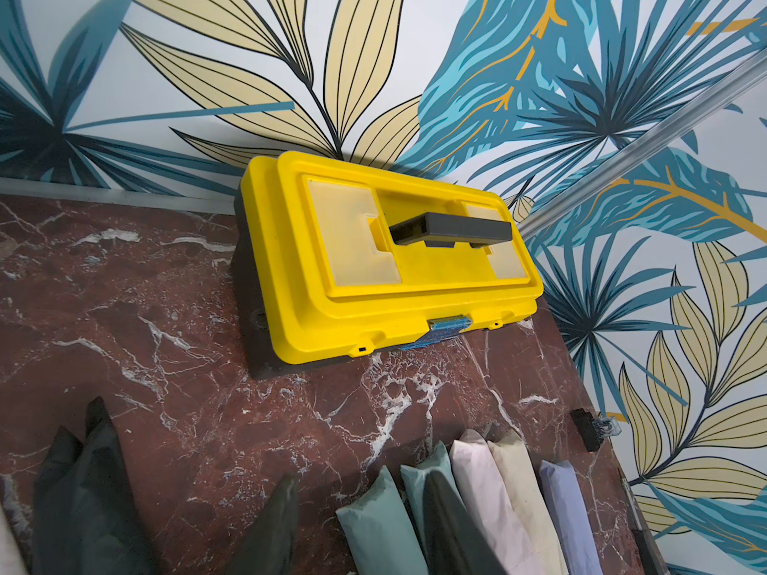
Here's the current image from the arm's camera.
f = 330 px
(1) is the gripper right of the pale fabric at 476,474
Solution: No
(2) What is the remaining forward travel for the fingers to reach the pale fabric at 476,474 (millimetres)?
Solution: Around 223 mm
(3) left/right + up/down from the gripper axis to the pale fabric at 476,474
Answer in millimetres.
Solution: Right 148 mm and down 297 mm
